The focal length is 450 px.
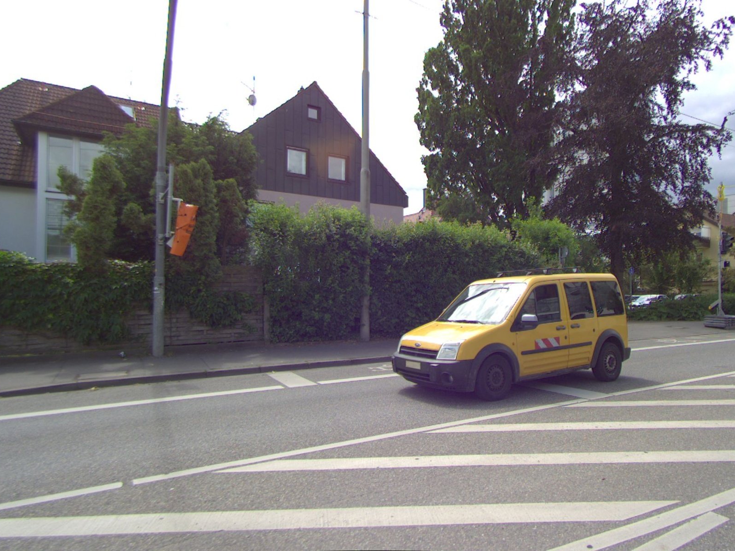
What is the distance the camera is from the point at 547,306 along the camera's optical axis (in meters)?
7.48

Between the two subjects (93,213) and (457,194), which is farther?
(457,194)

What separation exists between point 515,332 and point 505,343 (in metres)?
0.31

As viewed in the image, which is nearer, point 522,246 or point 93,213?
point 93,213

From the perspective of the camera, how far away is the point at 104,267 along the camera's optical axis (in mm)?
9978

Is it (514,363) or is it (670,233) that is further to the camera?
(670,233)

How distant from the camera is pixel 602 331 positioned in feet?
24.5

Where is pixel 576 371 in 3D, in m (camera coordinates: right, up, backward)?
(3.76, -1.66, -8.03)

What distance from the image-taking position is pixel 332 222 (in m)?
11.8

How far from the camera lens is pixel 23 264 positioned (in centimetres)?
929

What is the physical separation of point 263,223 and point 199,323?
285 cm

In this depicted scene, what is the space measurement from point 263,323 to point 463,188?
23631mm

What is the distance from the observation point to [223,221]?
11616 millimetres

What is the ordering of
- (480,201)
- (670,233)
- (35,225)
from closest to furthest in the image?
(35,225) < (670,233) < (480,201)

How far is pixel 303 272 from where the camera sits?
1180 cm

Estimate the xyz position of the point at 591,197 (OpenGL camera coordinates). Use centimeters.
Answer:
(1274, 426, -2541)

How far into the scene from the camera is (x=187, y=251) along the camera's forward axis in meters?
10.5

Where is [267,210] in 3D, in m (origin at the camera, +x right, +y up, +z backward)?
(-2.63, 1.64, -12.00)

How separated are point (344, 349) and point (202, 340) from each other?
11.2 feet

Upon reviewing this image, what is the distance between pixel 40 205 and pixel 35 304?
33.8 feet

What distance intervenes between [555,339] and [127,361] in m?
7.80

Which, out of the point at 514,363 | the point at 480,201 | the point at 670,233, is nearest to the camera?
the point at 514,363

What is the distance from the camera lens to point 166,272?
1043 centimetres
